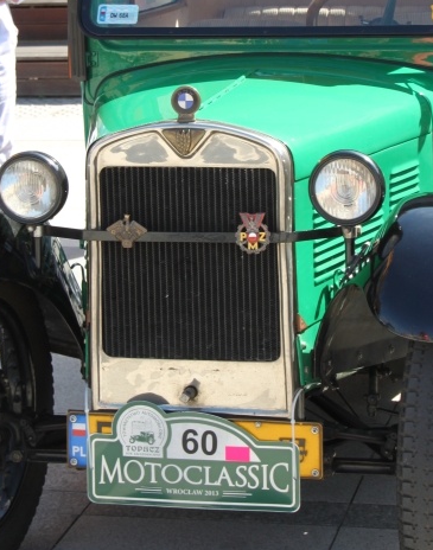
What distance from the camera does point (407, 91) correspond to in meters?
3.89

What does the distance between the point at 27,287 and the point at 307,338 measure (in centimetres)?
84

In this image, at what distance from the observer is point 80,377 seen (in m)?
5.39

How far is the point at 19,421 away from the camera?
3.91m

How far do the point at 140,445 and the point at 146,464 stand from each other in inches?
1.9

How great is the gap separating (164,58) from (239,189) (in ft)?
3.18

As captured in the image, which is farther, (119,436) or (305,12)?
(305,12)

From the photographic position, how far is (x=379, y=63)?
4.06 m

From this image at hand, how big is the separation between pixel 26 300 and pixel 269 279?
0.88 m

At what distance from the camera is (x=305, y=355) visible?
3.50 metres

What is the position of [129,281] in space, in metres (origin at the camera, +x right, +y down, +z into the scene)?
(-0.21, 0.02, 3.50)

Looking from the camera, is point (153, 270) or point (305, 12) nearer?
point (153, 270)

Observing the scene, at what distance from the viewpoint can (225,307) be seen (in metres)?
3.45

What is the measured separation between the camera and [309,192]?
3392 millimetres

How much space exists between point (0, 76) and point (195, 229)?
2.23 metres

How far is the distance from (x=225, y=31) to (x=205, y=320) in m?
1.09

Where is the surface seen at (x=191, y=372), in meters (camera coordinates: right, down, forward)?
(-0.06, 0.24, 3.49)

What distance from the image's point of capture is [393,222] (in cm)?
352

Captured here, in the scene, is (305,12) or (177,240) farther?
(305,12)

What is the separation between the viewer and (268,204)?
338cm

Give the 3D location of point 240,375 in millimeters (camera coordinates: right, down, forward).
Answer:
(58, 244, 3466)
